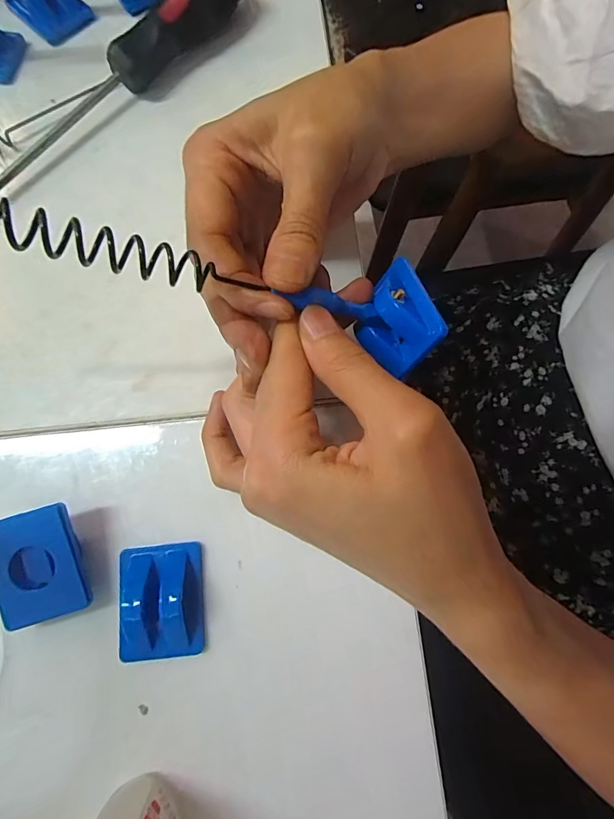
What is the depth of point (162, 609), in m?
0.175
